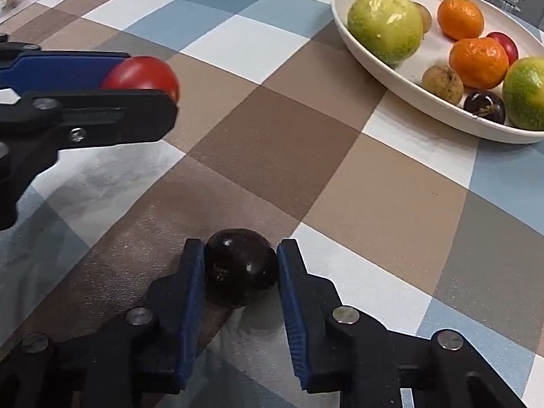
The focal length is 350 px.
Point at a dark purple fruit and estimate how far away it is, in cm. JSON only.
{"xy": [240, 260], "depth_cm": 11.0}
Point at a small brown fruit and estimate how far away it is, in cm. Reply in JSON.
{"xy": [442, 81], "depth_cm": 16.4}
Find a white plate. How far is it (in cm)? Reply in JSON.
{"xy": [400, 79], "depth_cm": 16.0}
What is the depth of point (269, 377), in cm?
10.7
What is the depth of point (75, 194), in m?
0.158
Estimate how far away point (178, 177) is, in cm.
16.2
